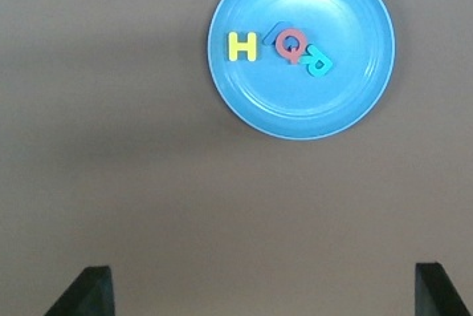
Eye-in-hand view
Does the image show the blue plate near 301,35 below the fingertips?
No.

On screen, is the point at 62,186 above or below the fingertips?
The point at 62,186 appears above the fingertips in the camera image.

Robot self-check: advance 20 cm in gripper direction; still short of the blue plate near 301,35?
Yes

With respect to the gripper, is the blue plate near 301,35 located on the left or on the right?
That's right.

